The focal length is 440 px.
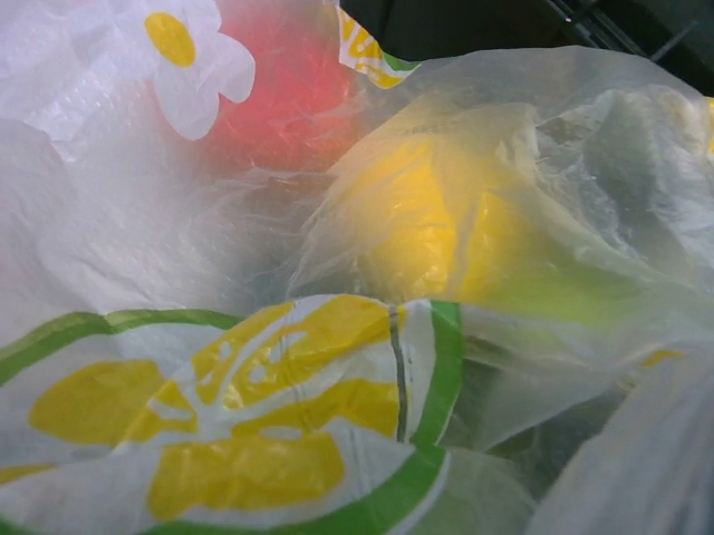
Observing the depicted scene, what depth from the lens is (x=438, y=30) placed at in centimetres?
20.1

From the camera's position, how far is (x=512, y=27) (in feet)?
0.52

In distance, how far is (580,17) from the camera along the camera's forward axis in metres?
0.13

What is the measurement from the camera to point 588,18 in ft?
0.43

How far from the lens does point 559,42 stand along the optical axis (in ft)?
0.47
